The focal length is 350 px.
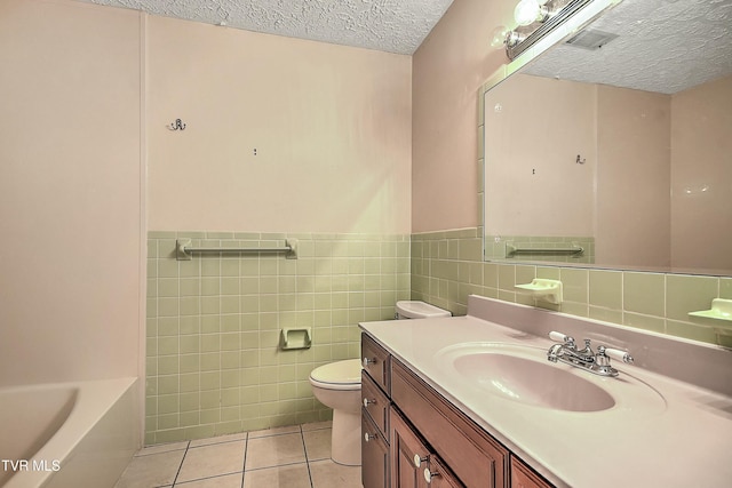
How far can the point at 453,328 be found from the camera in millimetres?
1359

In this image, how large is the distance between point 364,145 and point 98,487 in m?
2.14

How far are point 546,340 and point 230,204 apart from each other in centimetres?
174

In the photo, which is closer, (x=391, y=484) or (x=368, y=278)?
(x=391, y=484)

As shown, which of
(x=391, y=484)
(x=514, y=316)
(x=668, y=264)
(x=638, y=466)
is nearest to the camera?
(x=638, y=466)

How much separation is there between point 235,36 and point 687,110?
2153mm

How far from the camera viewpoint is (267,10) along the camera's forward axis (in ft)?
6.17

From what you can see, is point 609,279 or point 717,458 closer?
point 717,458

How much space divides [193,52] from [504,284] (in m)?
2.08

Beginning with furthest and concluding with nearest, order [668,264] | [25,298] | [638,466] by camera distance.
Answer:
[25,298] > [668,264] > [638,466]

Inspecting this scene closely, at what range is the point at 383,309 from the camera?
2.30 meters

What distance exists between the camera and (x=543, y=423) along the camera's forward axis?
62 cm

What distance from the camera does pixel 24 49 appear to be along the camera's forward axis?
1.79 meters

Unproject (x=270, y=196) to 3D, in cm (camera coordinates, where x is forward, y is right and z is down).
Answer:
(210, -57, -29)

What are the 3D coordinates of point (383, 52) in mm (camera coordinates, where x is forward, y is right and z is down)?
(2291, 116, -1262)

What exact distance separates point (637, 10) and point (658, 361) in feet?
3.06

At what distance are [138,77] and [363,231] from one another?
1.52 metres

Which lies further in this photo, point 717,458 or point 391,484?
point 391,484

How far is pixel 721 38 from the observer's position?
79cm

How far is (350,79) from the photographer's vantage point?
2.23 metres

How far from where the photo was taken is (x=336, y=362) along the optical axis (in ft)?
6.49

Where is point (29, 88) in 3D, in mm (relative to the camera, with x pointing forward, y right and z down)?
(1790, -1728, -798)

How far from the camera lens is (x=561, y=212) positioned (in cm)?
123
